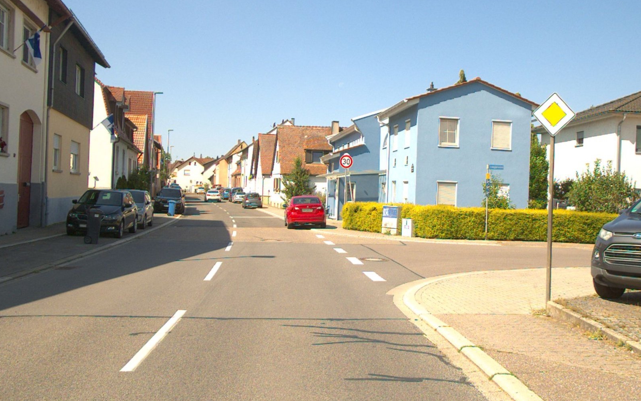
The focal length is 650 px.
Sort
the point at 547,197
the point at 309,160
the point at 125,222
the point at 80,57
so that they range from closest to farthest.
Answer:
the point at 125,222 → the point at 80,57 → the point at 547,197 → the point at 309,160

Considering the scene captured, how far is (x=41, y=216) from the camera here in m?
22.7

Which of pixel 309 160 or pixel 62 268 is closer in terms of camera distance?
pixel 62 268

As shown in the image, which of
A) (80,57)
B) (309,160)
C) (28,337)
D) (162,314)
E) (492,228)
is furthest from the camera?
(309,160)

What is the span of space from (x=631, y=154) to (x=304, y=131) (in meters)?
37.2

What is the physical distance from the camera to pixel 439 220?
24142 mm

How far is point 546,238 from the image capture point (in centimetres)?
2432

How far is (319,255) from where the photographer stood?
1677cm

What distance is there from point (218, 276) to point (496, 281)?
17.4 feet

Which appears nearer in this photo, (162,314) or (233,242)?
(162,314)

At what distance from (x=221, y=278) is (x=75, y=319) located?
4365 millimetres

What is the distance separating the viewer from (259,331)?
7.36 metres

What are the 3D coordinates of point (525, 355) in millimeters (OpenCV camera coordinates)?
(2021, 1453, 6353)

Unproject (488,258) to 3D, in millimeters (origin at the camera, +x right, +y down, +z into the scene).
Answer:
(4595, 1510, 17544)

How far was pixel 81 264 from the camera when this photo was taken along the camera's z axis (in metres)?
13.9

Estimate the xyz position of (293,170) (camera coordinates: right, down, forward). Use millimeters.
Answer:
(-2565, -2685, 60336)

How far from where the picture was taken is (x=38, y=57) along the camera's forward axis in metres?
19.2

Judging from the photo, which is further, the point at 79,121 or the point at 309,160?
the point at 309,160

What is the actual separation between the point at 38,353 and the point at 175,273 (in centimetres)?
645

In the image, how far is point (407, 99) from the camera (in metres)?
28.7

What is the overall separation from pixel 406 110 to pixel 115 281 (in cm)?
2199

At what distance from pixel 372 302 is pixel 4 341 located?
4.99m

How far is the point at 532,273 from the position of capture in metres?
14.1
